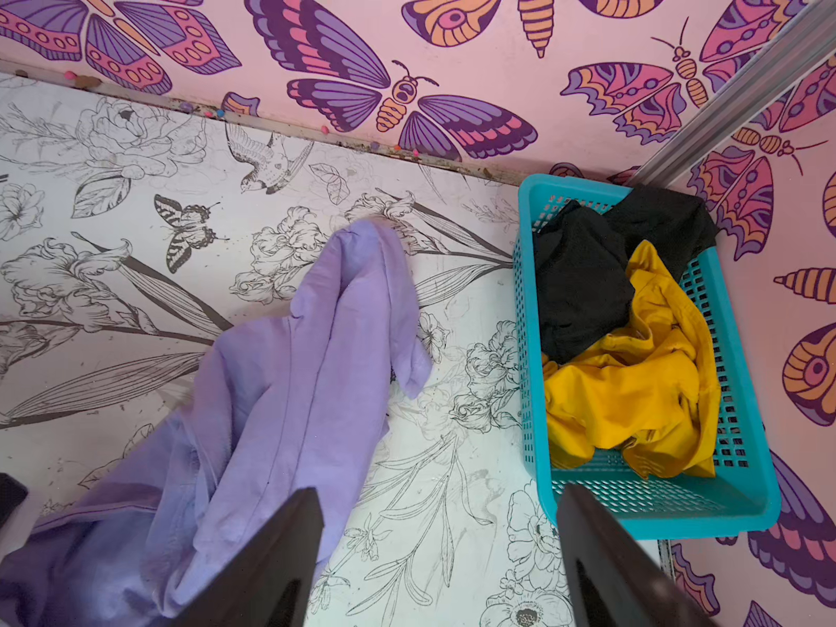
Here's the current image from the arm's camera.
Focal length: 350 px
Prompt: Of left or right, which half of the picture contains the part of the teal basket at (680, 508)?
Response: Right.

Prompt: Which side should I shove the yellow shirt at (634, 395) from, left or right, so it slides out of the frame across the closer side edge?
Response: Left.

